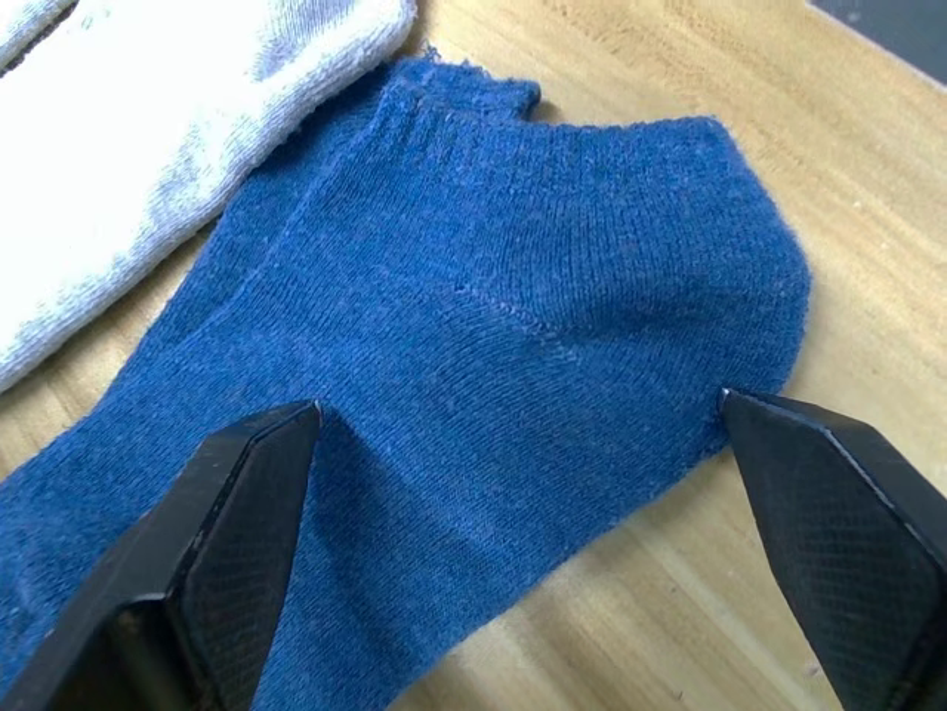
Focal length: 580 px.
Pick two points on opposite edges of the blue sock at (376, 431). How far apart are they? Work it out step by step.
Real size ≈ 9.7 cm
Endpoints: (217, 225), (510, 605)
Apparent size = √((510 − 217)² + (605 − 225)²) = 480 px
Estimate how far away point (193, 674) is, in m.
0.061
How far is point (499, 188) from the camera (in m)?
0.110
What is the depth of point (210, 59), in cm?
13.0
